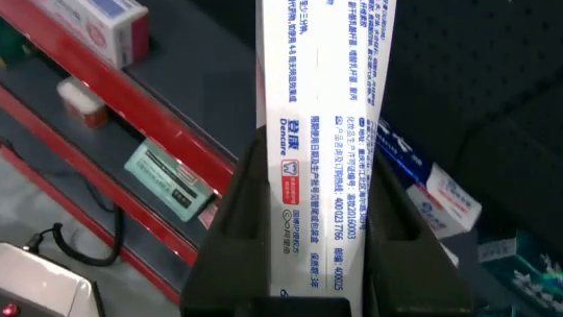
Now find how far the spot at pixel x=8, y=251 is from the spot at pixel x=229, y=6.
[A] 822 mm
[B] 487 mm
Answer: [A] 822 mm
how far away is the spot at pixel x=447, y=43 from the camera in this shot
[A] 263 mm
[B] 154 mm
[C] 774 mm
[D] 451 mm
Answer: [D] 451 mm
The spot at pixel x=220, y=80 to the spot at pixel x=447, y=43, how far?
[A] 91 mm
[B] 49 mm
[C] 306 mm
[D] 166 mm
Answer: [C] 306 mm
